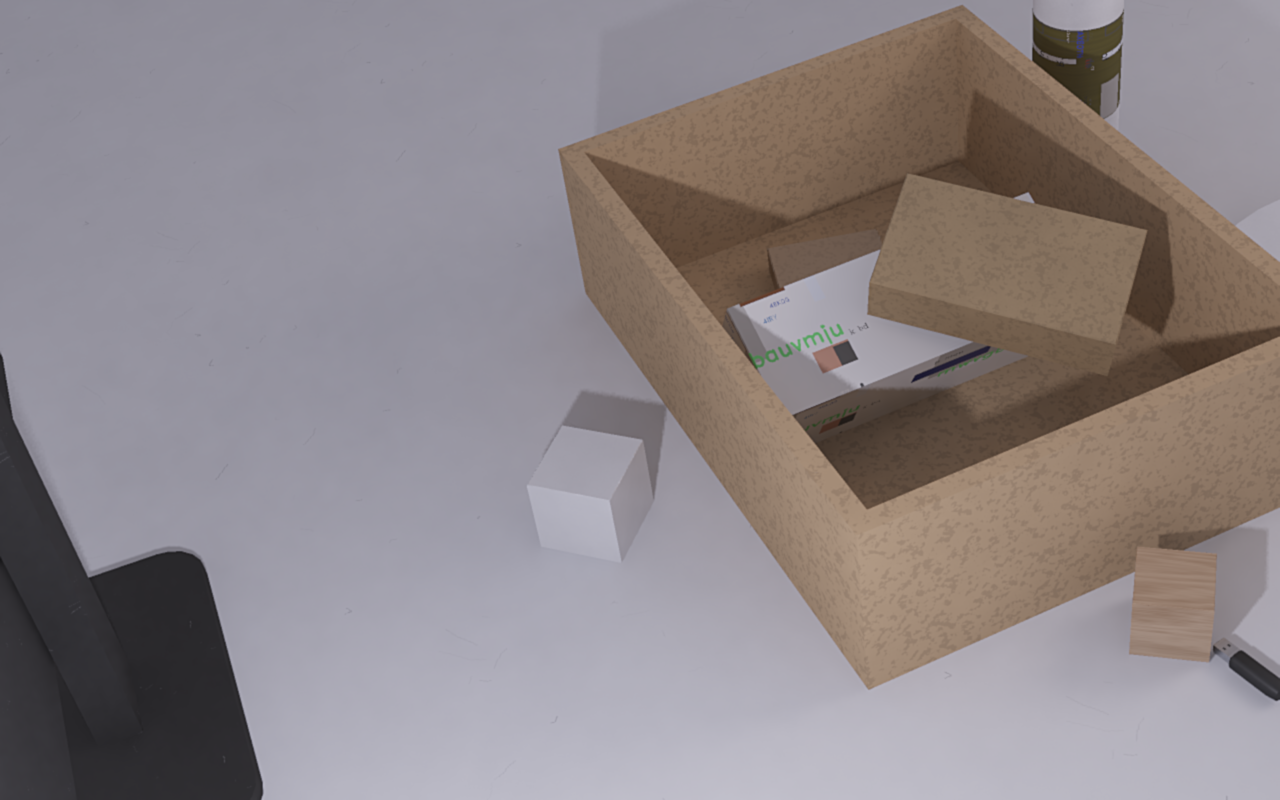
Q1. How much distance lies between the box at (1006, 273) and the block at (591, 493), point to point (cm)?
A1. roughly 26.7 centimeters

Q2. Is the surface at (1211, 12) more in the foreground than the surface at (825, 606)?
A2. no

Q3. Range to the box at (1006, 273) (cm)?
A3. It's 107.6 centimeters away.

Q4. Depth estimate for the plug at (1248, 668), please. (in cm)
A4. The plug at (1248, 668) sits about 98.2 centimeters away.

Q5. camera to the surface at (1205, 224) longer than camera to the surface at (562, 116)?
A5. no

